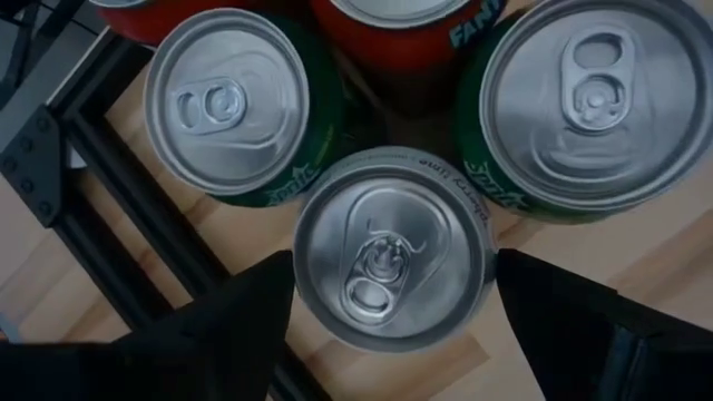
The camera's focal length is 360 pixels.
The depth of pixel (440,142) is 21.3 centimeters.
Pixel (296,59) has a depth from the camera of 10.0 centimeters.
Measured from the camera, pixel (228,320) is 6.6 centimeters away.
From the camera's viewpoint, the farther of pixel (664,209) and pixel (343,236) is pixel (664,209).
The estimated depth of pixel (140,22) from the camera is 12.0 centimeters.
